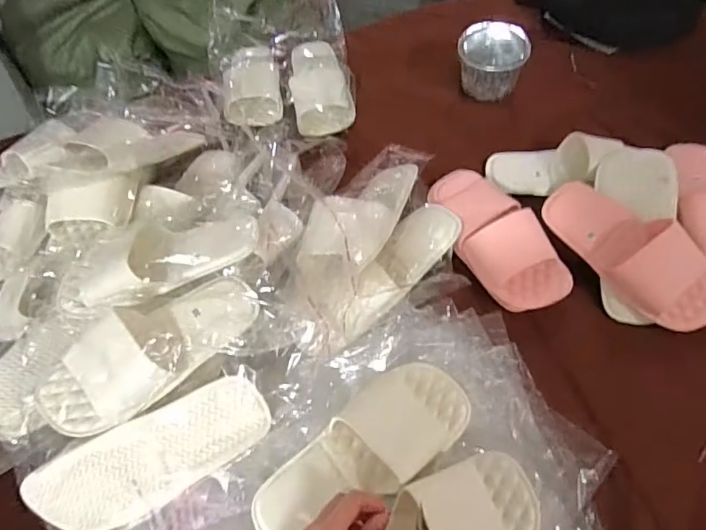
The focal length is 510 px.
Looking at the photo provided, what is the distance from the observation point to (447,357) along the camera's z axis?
58.1 cm

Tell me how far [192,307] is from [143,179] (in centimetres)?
29.0

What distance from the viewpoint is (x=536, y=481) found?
51.0cm

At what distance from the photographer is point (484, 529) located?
1.577 ft

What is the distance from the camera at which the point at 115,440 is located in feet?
1.685

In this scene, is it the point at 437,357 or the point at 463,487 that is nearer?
the point at 463,487

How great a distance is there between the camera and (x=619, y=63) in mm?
861

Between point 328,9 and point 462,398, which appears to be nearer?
point 462,398

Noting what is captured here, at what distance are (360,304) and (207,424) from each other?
213 mm

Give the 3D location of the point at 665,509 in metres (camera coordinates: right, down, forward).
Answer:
(0.324, 0.253, 0.508)

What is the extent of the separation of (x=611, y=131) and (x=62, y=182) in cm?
80.2

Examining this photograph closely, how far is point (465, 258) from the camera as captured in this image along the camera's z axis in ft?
2.124

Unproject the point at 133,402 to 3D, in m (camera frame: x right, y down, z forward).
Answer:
(-0.213, 0.133, 0.502)

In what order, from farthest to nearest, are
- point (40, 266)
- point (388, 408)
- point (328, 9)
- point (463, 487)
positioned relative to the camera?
1. point (328, 9)
2. point (40, 266)
3. point (388, 408)
4. point (463, 487)

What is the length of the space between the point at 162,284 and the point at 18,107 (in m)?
1.287

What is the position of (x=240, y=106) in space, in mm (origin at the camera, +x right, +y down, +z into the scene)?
(-185, -262, 848)

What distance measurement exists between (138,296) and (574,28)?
86.7cm

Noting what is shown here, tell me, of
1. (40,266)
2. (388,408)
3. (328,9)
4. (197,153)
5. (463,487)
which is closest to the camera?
(463,487)

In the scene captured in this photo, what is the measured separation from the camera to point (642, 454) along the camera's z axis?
543 millimetres

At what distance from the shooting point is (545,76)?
33.18 inches

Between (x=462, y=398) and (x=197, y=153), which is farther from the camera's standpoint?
(x=197, y=153)

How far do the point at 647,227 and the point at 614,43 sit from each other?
45.4cm

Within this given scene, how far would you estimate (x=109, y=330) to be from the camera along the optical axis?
0.506 m
